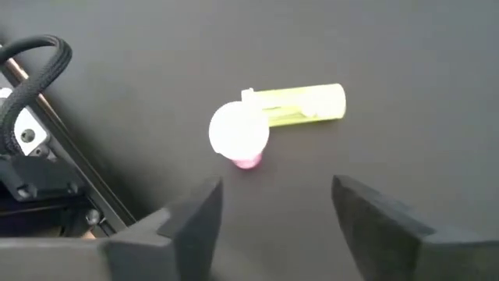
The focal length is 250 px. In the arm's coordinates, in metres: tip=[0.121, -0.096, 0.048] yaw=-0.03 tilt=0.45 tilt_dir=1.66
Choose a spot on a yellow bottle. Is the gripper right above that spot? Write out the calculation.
Yellow bottle: pixel (300, 104)
Spot straight below the gripper: (272, 180)
Error right in the picture ~ 0.019 m
Error up in the picture ~ 0.049 m
Picture right, in the arm's axes = (cos(yaw), sin(yaw)) = (cos(-0.03), sin(-0.03)) = (1.000, -0.030)
Picture up, in the arm's axes = (-sin(yaw), cos(yaw)) = (0.030, 1.000)
Move = error right * picture right + error up * picture up = 0.019 * (1.000, -0.030) + 0.049 * (0.030, 1.000) = (0.020, 0.048) m
Target = tip + move = (0.121, -0.096) + (0.020, 0.048) = (0.141, -0.048) m
Length of the move = sqrt(0.020**2 + 0.048**2) = 0.052 m
Lined up (within 0.02 m)? 0.052 >= 0.02, so no
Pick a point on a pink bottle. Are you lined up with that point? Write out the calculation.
Pink bottle: pixel (239, 136)
Spot straight below the gripper: (272, 180)
Error right in the picture ~ -0.015 m
Error up in the picture ~ 0.021 m
Picture right, in the arm's axes = (cos(yaw), sin(yaw)) = (cos(-0.03), sin(-0.03)) = (1.000, -0.030)
Picture up, in the arm's axes = (-sin(yaw), cos(yaw)) = (0.030, 1.000)
Move = error right * picture right + error up * picture up = -0.015 * (1.000, -0.030) + 0.021 * (0.030, 1.000) = (-0.014, 0.021) m
Target = tip + move = (0.121, -0.096) + (-0.014, 0.021) = (0.107, -0.075) m
Length of the move = sqrt((-0.014)**2 + 0.021**2) = 0.025 m
Lined up (within 0.02 m)? 0.025 >= 0.02, so no
